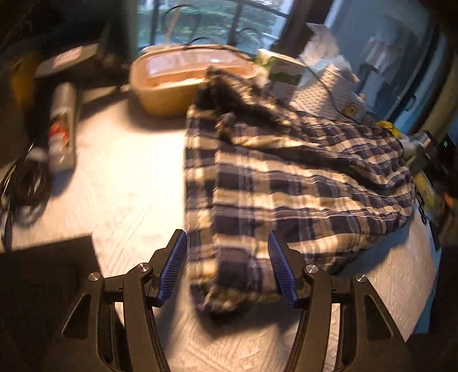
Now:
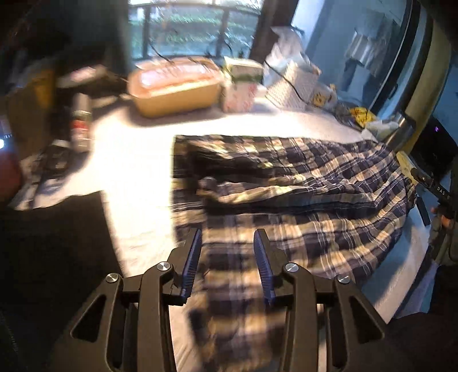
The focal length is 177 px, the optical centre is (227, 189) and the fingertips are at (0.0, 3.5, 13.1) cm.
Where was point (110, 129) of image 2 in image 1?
[104, 133]
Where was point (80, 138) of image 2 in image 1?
[59, 147]
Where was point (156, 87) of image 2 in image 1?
[169, 77]
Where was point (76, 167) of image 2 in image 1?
[56, 192]
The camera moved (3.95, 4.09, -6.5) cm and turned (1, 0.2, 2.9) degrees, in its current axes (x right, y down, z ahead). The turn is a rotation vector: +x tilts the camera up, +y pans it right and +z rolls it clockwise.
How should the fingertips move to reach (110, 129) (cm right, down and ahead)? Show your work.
In image 1: (104, 133)
Lens distortion: too large to triangulate
Depth ≈ 23.6 cm
Right of the camera ≈ -19.6 cm
Down from the camera ≈ -10.0 cm
Offset = (right, down, depth) - fingertips = (-19.6, -10.0, 23.6) - (0.0, 3.5, 13.1) = (-19.6, -13.5, 10.5) cm
Between the fingers? no
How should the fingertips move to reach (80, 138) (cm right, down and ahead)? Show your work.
In image 1: (59, 147)
Lens distortion: large, but it mostly cancels out here
Corrected for the turn = (59, 147) rotated by (-1, -0.2, -2.9) degrees = (57, 159)
Parallax in x = 57 - 80 = -23 px
Pixels from centre = 57 - 227 = -170 px
Depth = (focal length · move right - pixels from centre · move ahead) / parallax = (177 · 3.95 - (-170) · (-6.5)) / (-23) = (699.15 - 1105) / (-23) = -405.85 / (-23) = 17.6 cm
Right of the camera ≈ -20.8 cm
Down from the camera ≈ -7.3 cm
Offset = (right, down, depth) - fingertips = (-20.8, -7.3, 17.6) - (0.0, 3.5, 13.1) = (-20.8, -10.8, 4.5) cm
Between the fingers? no
